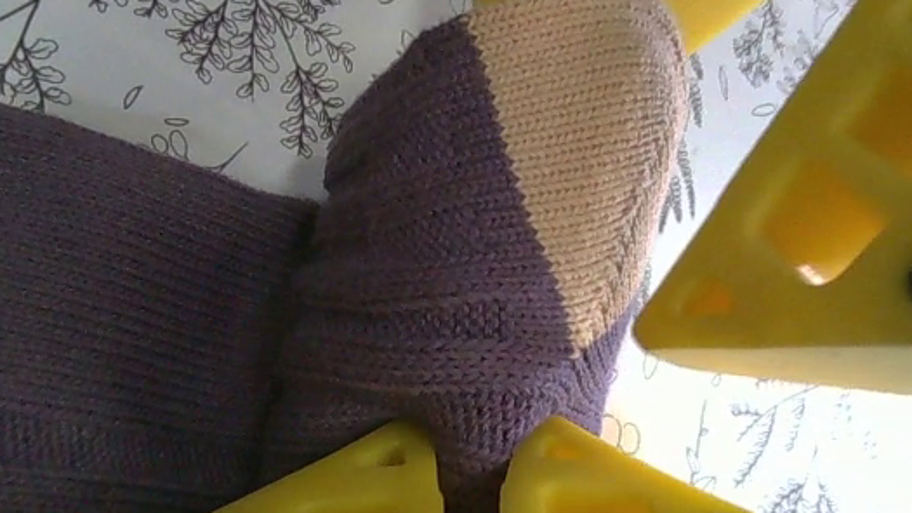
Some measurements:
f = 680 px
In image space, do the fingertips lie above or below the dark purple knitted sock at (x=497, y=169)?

below

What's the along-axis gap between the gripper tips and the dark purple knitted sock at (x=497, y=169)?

~0.7 centimetres

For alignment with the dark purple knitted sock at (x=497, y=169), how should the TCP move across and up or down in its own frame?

0.3 centimetres to the right, then 4.0 centimetres up

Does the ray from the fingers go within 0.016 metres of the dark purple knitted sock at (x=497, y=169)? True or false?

false

